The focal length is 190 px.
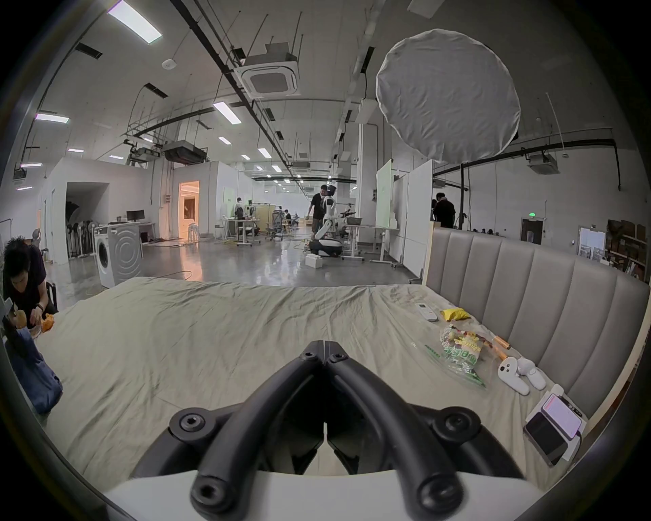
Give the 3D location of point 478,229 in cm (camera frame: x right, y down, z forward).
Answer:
(602.2, -125.0, 599.7)

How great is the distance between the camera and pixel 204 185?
234.69 inches

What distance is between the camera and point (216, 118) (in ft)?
16.113

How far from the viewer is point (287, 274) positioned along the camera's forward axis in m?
2.946

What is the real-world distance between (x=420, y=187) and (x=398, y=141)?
4581mm

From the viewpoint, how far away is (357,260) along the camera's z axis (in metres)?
4.023

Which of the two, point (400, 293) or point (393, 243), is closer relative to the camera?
point (400, 293)

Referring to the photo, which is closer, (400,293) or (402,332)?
(402,332)

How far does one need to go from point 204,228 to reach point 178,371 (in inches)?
288.29

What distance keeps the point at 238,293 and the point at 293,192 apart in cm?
704.6

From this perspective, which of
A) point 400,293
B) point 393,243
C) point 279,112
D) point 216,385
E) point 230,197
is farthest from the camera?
point 230,197

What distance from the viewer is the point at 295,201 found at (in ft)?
23.533

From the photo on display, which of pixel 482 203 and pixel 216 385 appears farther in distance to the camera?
pixel 482 203

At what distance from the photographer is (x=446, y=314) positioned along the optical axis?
2.171 feet

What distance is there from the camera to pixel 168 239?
5.597 m

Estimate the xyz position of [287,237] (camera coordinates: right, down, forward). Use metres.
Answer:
(-1.349, -0.812, 6.637)

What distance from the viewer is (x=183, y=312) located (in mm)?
616

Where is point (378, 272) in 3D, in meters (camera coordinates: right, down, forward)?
(0.890, 0.203, 3.146)

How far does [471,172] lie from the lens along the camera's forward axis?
5.891m

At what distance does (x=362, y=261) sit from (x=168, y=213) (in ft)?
23.953

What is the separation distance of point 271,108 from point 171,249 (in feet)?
18.692

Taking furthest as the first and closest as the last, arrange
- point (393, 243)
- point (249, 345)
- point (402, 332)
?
point (393, 243)
point (402, 332)
point (249, 345)

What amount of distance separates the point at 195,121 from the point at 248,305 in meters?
7.751
